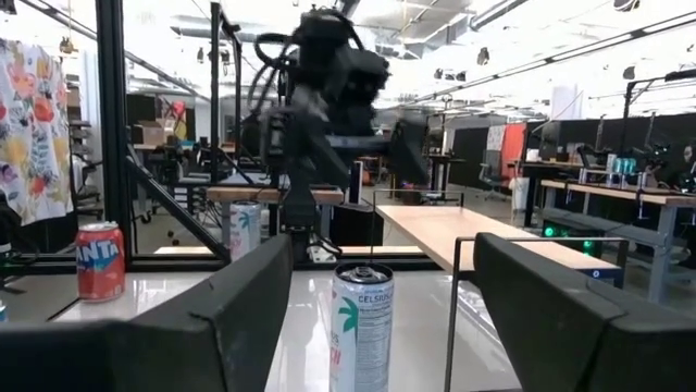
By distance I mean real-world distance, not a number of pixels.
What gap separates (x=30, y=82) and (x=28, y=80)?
0.73 inches

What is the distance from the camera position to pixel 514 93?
4690 mm

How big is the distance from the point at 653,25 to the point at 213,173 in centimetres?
442.8

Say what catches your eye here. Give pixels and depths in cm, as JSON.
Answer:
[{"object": "white can", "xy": [361, 326], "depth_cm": 29.8}, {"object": "red can", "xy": [100, 261], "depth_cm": 55.2}]

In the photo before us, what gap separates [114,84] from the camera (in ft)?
2.17

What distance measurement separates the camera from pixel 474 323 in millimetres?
547

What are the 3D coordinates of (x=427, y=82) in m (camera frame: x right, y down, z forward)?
(1.141, -1.598, 5.019)

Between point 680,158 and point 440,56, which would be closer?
point 680,158

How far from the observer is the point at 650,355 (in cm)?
5.2

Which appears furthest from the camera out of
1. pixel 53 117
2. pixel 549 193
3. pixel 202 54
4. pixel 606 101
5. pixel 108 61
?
pixel 202 54

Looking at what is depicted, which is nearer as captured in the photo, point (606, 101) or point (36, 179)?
point (36, 179)

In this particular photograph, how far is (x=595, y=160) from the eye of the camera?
11.231ft

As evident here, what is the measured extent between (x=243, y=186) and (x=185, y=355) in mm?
2084

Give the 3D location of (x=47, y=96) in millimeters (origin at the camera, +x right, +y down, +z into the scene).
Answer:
(-2502, -816, 2913)

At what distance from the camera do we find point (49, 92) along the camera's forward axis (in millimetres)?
2950

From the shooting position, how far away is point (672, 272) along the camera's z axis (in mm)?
2887

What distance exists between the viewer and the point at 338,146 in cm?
34.1

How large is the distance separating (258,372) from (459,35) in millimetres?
5349
